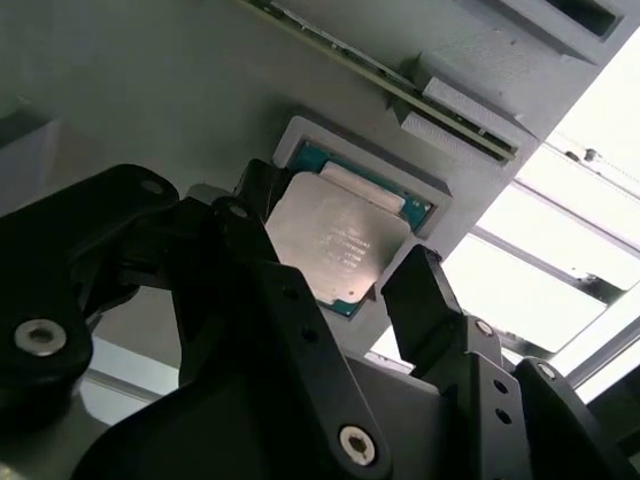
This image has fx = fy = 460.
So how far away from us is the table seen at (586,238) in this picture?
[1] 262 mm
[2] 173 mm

[2]

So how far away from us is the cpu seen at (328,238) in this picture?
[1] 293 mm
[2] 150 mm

[2]

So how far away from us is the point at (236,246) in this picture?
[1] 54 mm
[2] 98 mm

[2]

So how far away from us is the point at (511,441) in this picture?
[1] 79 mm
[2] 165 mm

[1]

